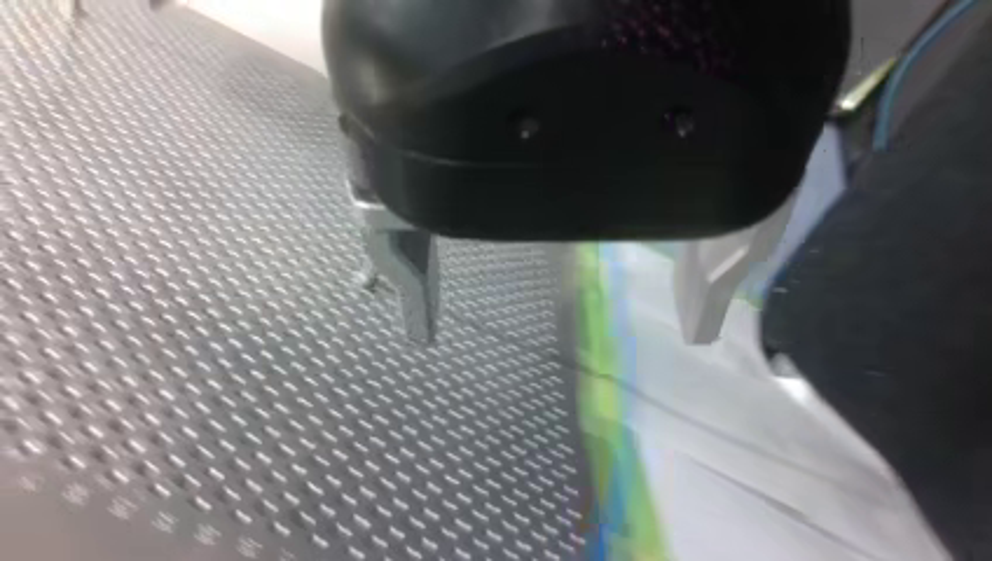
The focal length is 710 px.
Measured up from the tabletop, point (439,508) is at 0.0 in.
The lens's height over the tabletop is 12.0 in.
